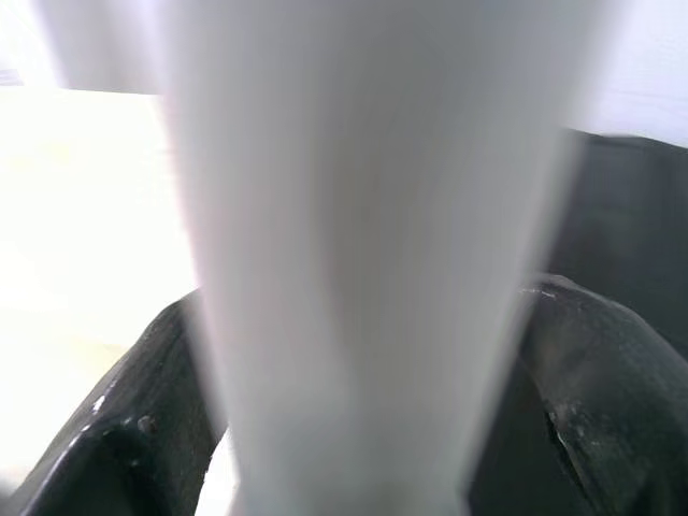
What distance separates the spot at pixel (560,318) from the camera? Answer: Depth: 72 millimeters.
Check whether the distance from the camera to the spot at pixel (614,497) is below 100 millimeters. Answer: yes
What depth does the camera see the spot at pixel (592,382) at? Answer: Approximately 67 millimeters.
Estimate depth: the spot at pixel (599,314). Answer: Roughly 69 millimeters.
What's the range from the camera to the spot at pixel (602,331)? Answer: Close to 67 millimeters.
